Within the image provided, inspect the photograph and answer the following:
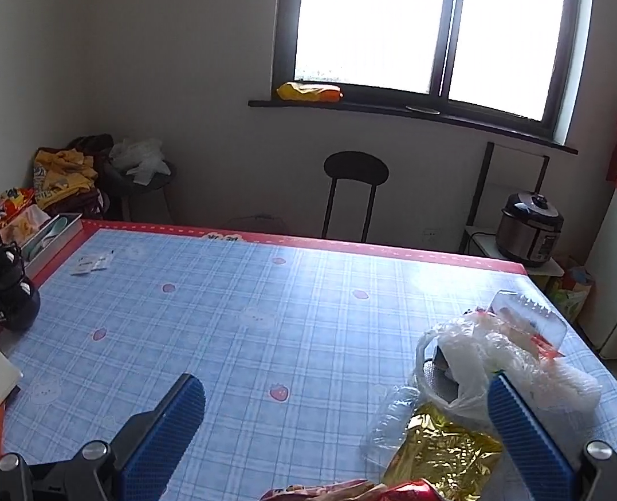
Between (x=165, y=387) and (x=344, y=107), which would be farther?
(x=344, y=107)

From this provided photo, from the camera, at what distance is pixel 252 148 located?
4.641ft

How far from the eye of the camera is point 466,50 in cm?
130.8

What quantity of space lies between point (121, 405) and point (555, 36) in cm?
214.9

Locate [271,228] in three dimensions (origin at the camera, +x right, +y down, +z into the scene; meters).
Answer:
(-0.162, -0.098, 1.531)

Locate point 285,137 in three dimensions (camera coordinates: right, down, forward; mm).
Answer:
(-100, -464, 1395)

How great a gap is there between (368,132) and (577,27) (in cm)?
128.7

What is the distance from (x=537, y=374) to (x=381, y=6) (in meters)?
1.499

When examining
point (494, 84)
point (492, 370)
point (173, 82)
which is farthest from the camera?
point (494, 84)

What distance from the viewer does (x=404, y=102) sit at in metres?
1.428

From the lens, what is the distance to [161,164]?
1241 millimetres

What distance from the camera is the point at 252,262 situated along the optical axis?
0.696 m

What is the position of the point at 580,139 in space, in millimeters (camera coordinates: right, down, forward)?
(1348, -607, 1334)

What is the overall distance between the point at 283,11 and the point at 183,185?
86.0 cm

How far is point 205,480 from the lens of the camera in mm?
321

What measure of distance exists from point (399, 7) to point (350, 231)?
1.065m

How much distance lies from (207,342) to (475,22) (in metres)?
1.651

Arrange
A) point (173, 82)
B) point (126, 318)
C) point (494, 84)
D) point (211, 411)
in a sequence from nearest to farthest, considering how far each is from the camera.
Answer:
point (211, 411)
point (126, 318)
point (173, 82)
point (494, 84)

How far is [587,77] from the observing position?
116.7 cm

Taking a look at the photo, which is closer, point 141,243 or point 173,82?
point 141,243

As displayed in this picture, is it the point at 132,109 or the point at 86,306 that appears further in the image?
the point at 132,109

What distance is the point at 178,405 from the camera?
92mm

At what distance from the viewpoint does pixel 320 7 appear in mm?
1232
